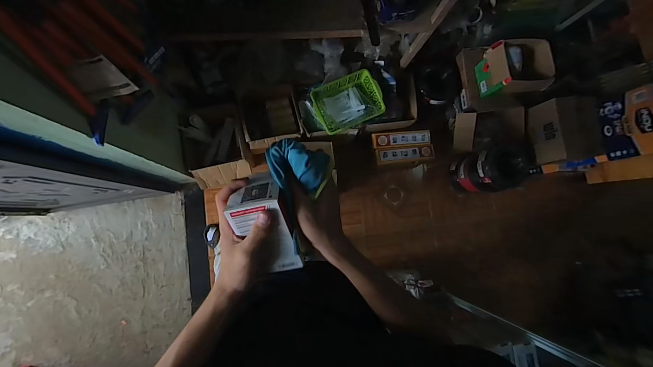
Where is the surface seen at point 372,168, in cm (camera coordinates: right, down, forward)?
(23.4, -7.7, 142.5)

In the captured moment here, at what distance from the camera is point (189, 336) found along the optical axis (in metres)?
0.349

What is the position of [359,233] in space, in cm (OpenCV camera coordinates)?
(18.1, 27.2, 151.4)

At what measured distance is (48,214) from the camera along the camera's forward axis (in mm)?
1282

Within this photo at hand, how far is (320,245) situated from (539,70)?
1421 mm

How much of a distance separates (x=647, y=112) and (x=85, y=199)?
2359mm

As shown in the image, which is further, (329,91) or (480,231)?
(480,231)

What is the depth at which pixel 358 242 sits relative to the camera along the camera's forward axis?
1518mm

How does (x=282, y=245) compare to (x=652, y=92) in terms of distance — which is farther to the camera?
(x=652, y=92)

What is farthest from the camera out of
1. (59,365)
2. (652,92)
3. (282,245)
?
(59,365)

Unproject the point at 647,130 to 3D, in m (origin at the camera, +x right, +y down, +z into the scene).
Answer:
(1.275, -0.212, 1.104)

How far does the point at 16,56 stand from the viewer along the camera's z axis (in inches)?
18.03

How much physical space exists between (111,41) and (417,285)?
1423 mm

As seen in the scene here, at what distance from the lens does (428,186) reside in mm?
1731

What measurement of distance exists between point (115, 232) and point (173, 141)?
646 mm

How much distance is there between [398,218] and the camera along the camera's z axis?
4.963 feet

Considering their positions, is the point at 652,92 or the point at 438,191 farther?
the point at 438,191

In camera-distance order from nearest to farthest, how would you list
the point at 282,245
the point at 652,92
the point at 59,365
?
1. the point at 282,245
2. the point at 652,92
3. the point at 59,365

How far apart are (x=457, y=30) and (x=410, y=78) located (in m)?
0.574

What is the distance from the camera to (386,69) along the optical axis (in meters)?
1.339

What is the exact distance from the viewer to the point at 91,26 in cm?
52.1

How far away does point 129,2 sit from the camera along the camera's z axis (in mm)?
617

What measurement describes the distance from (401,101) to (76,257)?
5.708ft
